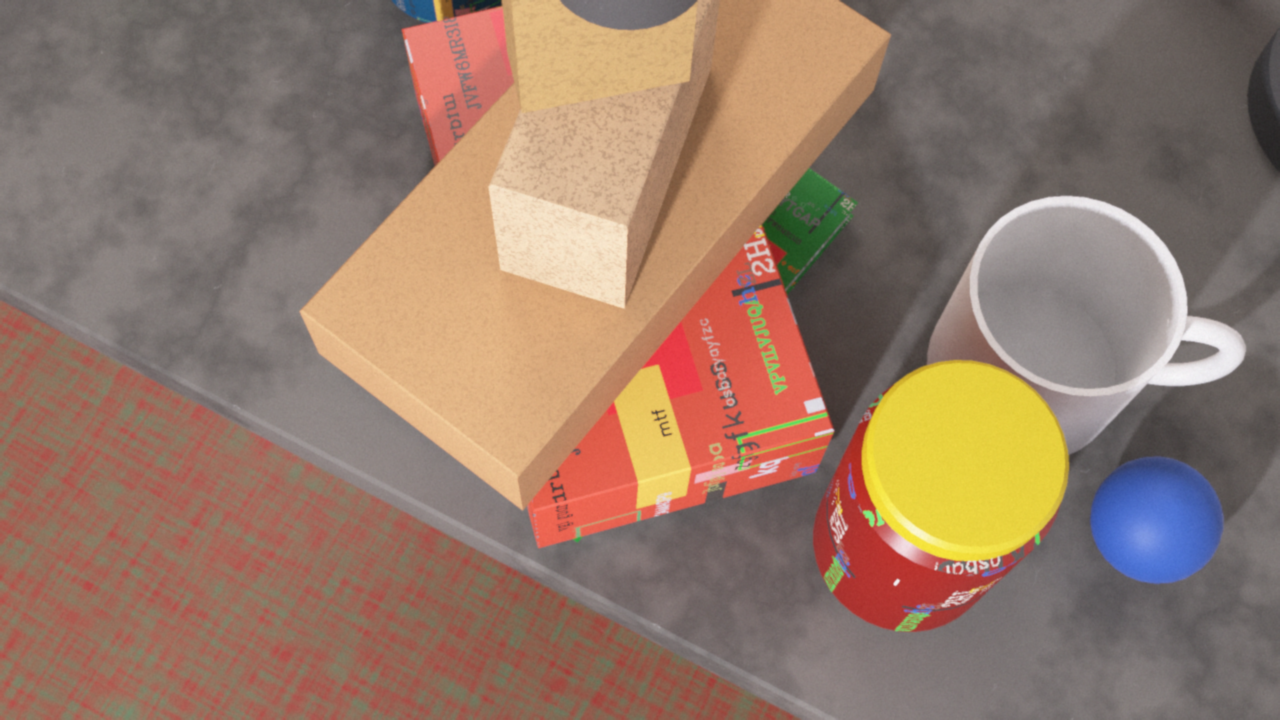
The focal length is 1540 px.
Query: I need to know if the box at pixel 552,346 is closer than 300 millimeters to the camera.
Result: no
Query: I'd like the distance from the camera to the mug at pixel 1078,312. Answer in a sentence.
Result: The range from the camera to the mug at pixel 1078,312 is 719 millimeters.
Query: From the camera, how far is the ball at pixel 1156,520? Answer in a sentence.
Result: From where the picture was taken, the ball at pixel 1156,520 is about 635 millimeters away.
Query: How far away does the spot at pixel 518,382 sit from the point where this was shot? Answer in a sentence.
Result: The camera's distance to the spot at pixel 518,382 comes out to 577 millimeters.
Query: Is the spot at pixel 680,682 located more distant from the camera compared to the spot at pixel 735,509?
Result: yes
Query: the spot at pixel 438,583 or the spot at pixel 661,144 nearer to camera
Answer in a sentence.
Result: Of the spot at pixel 438,583 and the spot at pixel 661,144, the camera is closer to the spot at pixel 661,144.
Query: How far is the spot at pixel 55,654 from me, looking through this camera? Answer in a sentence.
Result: Looking through the camera, the spot at pixel 55,654 is about 1518 millimeters away.
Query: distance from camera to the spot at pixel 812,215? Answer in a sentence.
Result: In camera coordinates, the spot at pixel 812,215 has a depth of 722 millimeters.
